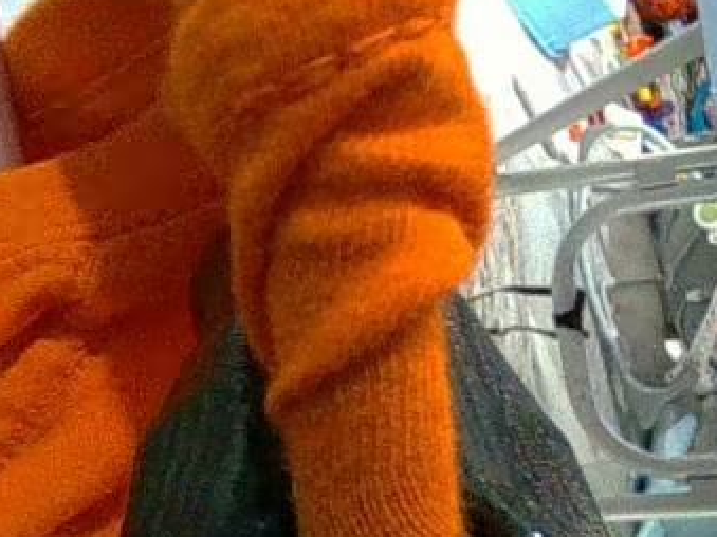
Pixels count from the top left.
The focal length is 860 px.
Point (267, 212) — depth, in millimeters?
62 millimeters

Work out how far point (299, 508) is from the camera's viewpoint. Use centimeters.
6.1 centimeters

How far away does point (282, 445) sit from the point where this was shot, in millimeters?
63 millimeters

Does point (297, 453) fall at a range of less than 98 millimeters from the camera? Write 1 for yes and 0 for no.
1

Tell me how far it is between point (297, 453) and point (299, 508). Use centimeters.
0.4 centimeters

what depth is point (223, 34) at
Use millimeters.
62 millimeters

